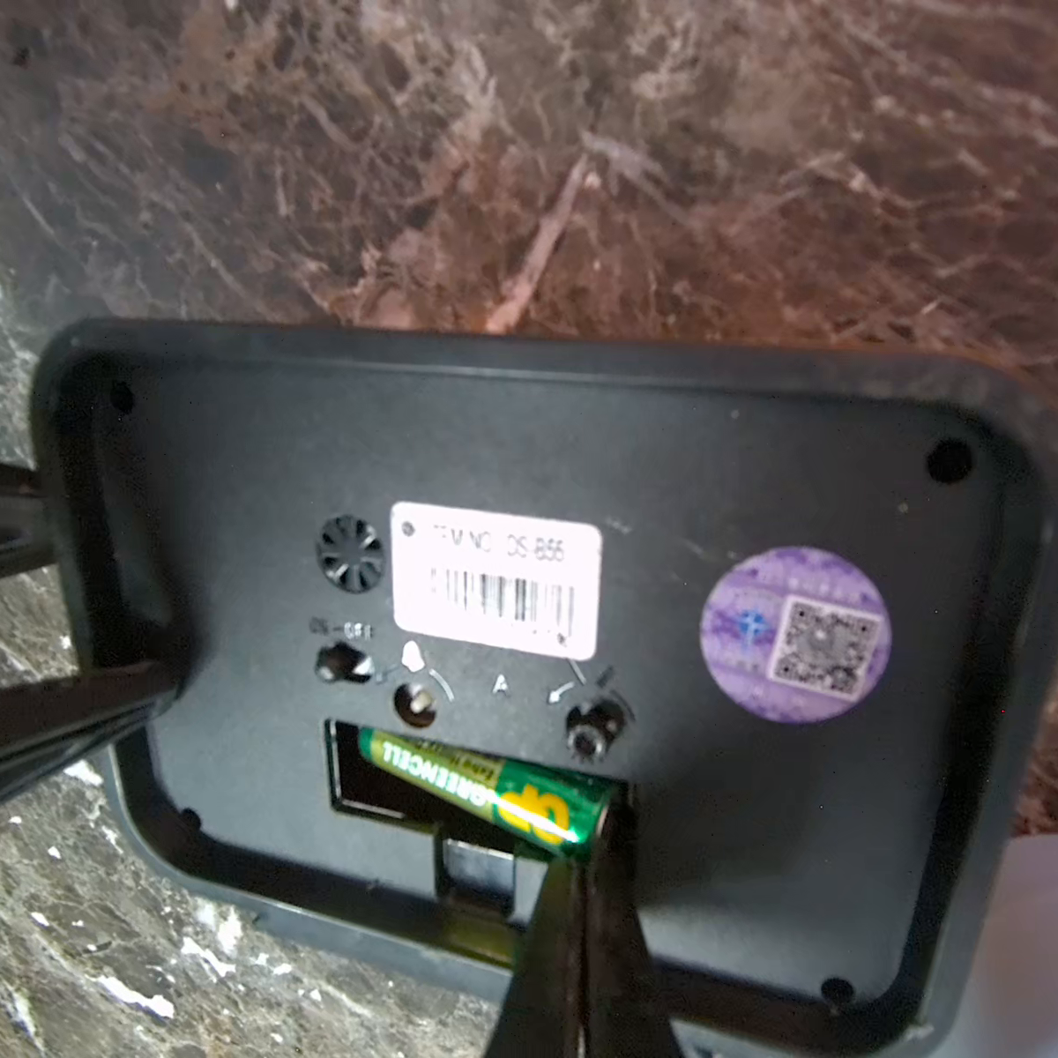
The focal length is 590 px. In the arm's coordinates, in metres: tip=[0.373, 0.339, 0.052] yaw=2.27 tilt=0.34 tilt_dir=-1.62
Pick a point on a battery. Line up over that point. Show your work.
Battery: pixel (498, 793)
Where the gripper would land: (623, 751)
Error right in the image ≈ -0.012 m
Error up in the image ≈ 0.015 m (as if seen from straight overhead; perspective puts the point's pixel below the landing spot)
Image right, in the arm's axes = (cos(yaw), sin(yaw)) = (cos(2.27), sin(2.27)) = (-0.644, 0.765)
Image up, in the arm's axes = (-sin(yaw), cos(yaw)) = (-0.765, -0.644)
Move = error right · image right + error up · image up = -0.012 · (-0.644, 0.765) + 0.015 · (-0.765, -0.644) = (-0.004, -0.019) m
Target = tip + move = (0.373, 0.339) + (-0.004, -0.019) = (0.369, 0.320) m
Distance to move = √((-0.004)² + (-0.019)²) = 0.019 m
Lined up already (within 0.02 m)? 0.019 < 0.02, so yes
